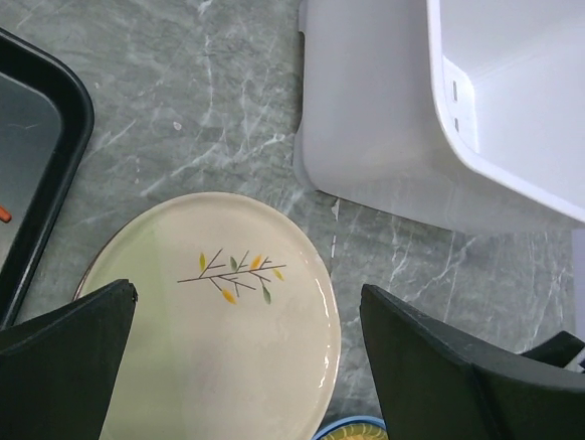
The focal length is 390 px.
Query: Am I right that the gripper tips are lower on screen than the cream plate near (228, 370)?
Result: No.
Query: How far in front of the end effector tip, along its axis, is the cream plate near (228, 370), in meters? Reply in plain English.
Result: To be level with the cream plate near (228, 370), the gripper must still advance 0.029m.
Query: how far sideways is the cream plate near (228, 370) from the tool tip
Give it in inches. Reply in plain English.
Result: The lateral offset of the cream plate near (228, 370) from the gripper fingertips is 0.7in to the left.
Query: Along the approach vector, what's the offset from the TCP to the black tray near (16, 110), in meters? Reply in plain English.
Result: The forward distance from the fingertips along the gripper's pointing direction to the black tray near (16, 110) is 0.143m.
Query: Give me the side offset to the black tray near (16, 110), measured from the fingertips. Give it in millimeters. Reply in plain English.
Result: The lateral shift required before the jaws line up with the black tray near (16, 110) is 154mm to the left.
